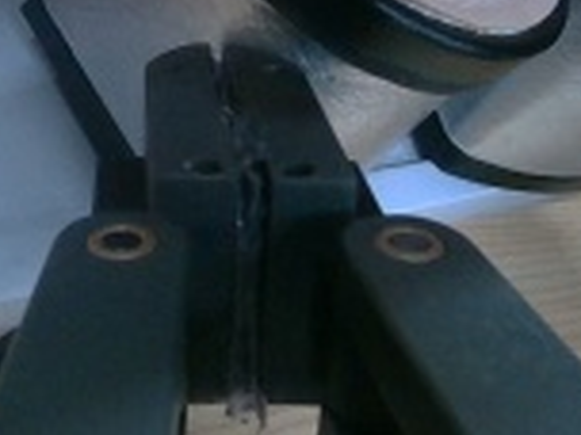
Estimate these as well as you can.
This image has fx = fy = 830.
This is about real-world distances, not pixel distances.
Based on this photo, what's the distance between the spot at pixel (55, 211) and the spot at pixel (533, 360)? 7.3 cm
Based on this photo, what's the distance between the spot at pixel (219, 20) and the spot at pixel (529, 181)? 9.6 cm
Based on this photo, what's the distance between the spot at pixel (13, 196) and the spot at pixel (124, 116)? 2.0 cm
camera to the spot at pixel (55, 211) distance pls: 11.7 cm
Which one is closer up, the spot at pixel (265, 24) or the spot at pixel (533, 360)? the spot at pixel (533, 360)
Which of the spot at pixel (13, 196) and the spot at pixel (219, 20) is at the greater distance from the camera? the spot at pixel (13, 196)
